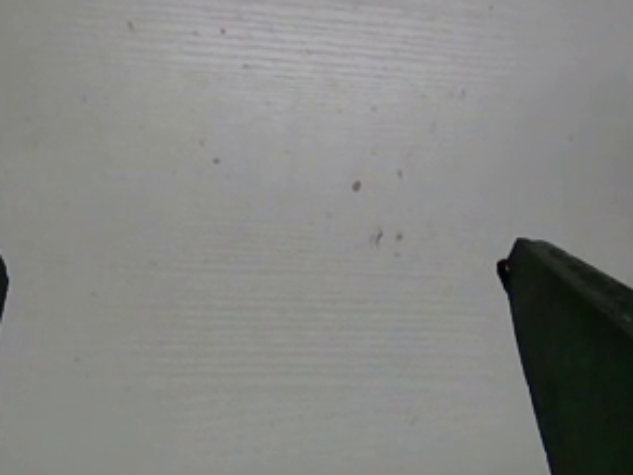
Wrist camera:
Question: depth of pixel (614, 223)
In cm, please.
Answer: approx. 46.3 cm

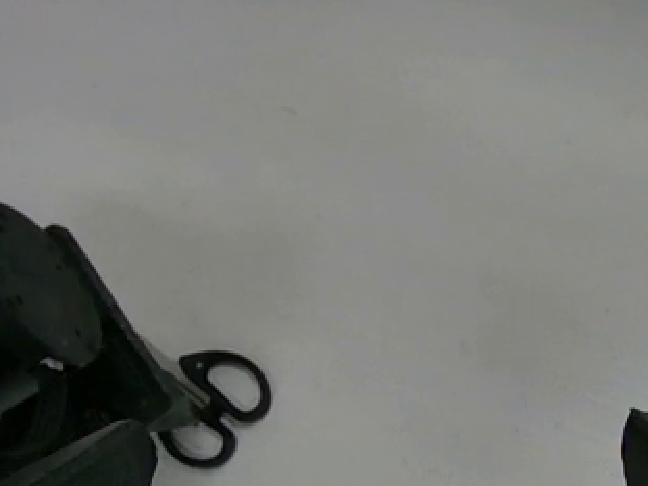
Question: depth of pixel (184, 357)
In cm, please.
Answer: approx. 46.2 cm

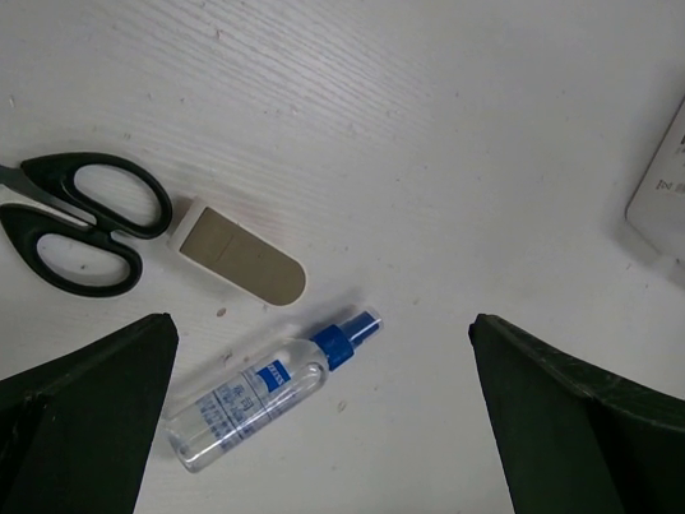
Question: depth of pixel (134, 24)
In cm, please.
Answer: approx. 21.2 cm

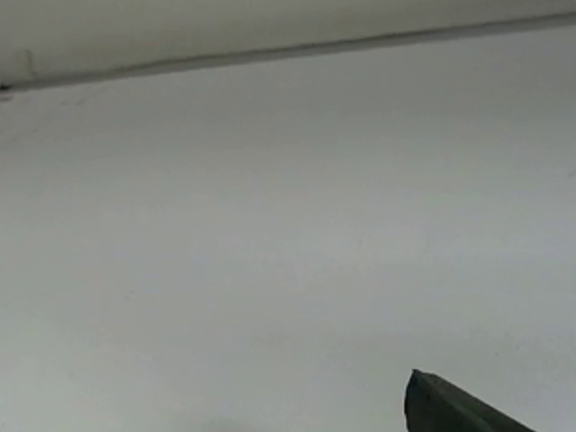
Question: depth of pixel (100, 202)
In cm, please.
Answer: approx. 71.9 cm

